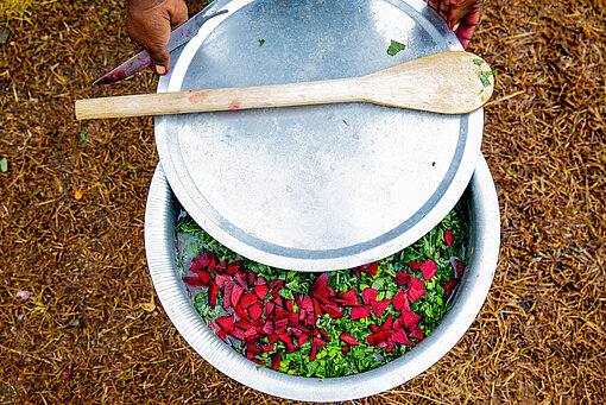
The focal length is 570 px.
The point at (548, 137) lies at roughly 90.5 cm from the camera.
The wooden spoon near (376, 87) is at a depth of 64.0 cm.
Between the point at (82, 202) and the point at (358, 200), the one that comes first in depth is the point at (358, 200).
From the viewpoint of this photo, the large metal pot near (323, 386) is 67.2 cm away.
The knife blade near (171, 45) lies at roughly 68.0 cm from the camera.
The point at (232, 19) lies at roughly 68.9 cm from the camera.
